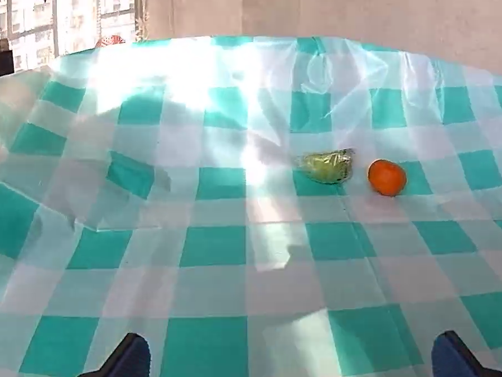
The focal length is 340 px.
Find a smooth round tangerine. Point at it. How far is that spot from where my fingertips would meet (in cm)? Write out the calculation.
Where the fingertips would meet: pixel (290, 330), depth ≈ 13.1 cm
Smooth round tangerine: pixel (386, 177), depth ≈ 36.9 cm
Ahead = object depth - fingertip depth = 36.9 - 13.1 = 23.8 cm
Right of the fingertips ≈ 10.7 cm
Down from the fingertips ≈ -10.4 cm
Distance = sqrt(ahead^2 + right^2 + down^2) = sqrt(23.8^2 + 10.7^2 + (-10.4)^2) = 28.1 cm
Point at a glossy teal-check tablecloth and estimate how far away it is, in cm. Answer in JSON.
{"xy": [204, 364], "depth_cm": 19.9}
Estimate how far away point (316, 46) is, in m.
0.395
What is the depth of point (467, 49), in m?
0.643
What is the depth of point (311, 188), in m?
0.390
